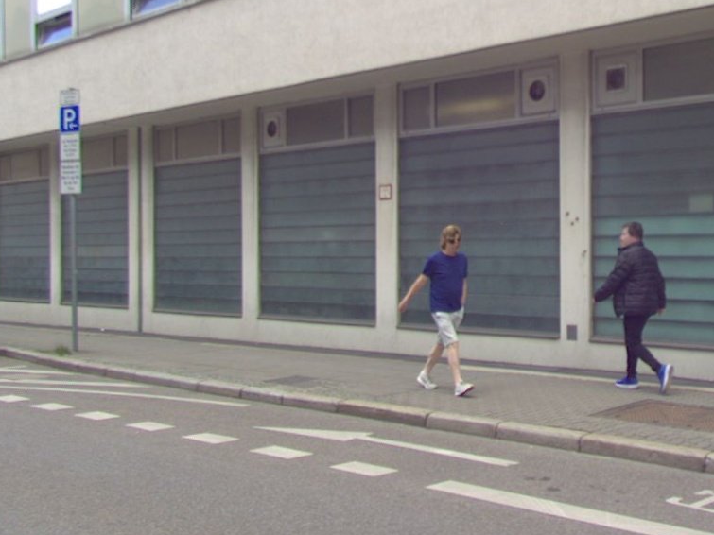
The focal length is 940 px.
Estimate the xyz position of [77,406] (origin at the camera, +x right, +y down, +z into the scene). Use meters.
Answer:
(-2.90, 1.43, 10.76)

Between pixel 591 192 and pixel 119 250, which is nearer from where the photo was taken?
pixel 591 192

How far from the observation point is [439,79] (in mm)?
12881

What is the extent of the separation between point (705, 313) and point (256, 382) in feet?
16.6

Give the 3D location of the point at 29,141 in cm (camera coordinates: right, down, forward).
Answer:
(-670, -259, 2121)

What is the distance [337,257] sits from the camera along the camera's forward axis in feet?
48.1

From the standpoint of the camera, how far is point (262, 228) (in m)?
16.0

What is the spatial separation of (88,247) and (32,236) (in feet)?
9.72

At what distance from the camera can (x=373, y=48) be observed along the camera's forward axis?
12431mm

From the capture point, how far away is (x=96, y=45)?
1815 cm

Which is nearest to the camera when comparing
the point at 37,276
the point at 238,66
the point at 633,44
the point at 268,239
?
the point at 633,44

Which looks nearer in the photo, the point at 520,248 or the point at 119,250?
the point at 520,248

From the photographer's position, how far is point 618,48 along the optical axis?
10.6m

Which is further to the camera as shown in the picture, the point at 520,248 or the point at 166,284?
the point at 166,284

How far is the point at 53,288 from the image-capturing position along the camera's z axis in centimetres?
2179

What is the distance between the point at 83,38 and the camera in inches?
726

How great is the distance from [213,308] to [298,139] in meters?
3.63

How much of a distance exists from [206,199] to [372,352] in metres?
5.02

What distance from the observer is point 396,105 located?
1348 cm

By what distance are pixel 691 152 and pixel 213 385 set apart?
601cm

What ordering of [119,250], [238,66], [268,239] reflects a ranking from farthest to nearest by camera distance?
1. [119,250]
2. [268,239]
3. [238,66]

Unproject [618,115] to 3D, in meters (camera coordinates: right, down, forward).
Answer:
(3.05, -1.72, 10.66)

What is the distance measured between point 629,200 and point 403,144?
3933 mm
